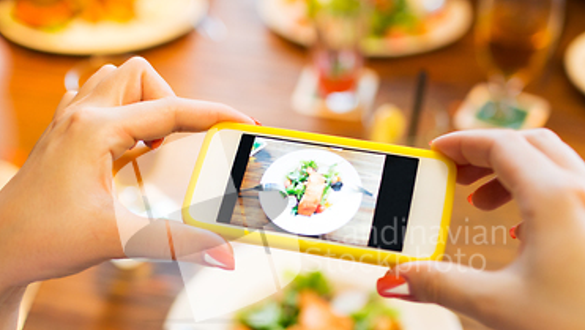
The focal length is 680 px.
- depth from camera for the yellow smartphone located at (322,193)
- 31.4cm
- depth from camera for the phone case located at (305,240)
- 30.2cm
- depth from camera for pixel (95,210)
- 29.5cm
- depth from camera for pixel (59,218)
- 29.3cm
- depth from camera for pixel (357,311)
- 44.0cm
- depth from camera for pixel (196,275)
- 43.2cm
